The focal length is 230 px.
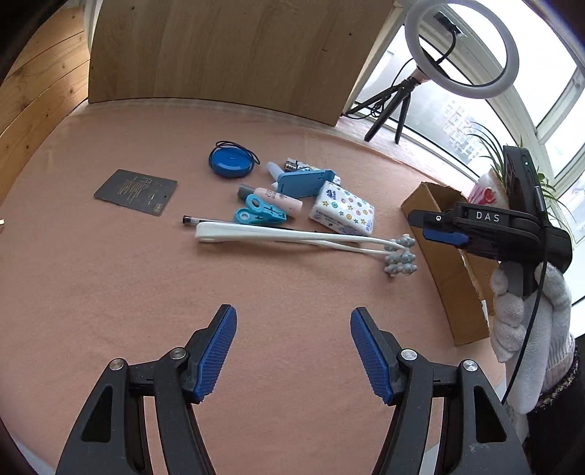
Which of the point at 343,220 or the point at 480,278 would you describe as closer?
the point at 343,220

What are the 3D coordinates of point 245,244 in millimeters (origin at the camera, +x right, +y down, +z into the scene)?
(-47, -5, 219)

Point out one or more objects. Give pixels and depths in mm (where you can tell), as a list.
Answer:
- ring light (461, 48)
- roller (399, 254): 247 mm
- box (444, 263): 271 mm
- wooden board (227, 55)
- tissue pack (342, 214): 246 mm
- blue tape measure (231, 163): 246 mm

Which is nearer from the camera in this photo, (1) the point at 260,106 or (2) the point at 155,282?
(2) the point at 155,282

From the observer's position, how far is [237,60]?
0.282 metres

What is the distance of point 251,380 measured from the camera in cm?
15.9

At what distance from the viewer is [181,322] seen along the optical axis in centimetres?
16.3

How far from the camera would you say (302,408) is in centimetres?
15.9

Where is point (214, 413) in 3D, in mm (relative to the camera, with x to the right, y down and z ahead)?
(-63, 130, 135)

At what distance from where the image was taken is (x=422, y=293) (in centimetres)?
27.1

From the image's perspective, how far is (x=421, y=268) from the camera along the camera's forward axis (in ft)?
0.961

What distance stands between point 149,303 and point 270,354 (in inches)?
4.44

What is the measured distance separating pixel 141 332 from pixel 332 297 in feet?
0.598

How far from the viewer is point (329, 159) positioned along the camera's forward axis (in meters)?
0.341

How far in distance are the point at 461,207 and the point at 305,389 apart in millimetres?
204

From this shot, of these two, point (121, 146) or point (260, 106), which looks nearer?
point (121, 146)

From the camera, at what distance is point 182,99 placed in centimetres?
31.4

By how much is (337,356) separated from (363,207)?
17.4 cm
